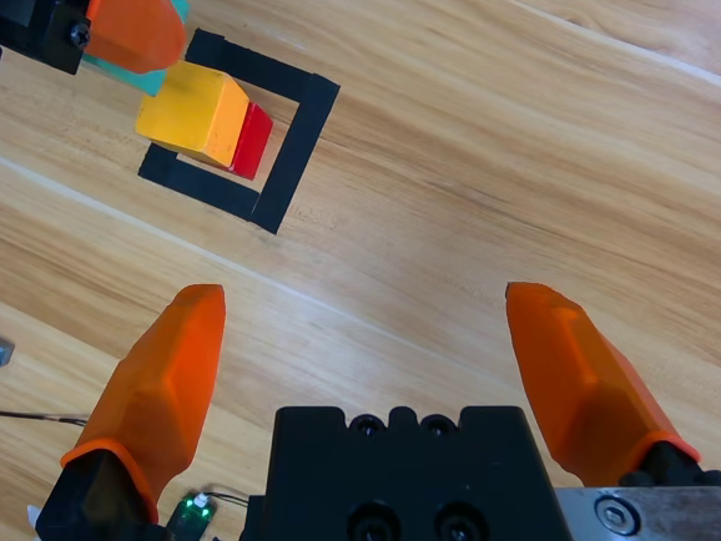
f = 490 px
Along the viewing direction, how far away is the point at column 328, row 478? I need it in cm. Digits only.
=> 7.2
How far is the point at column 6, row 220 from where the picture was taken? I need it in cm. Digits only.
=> 32.5
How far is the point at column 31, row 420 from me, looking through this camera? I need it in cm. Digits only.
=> 32.7
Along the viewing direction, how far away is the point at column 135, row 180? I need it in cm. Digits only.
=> 31.9
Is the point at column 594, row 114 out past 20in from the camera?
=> no
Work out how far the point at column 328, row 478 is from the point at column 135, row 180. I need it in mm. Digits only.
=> 300
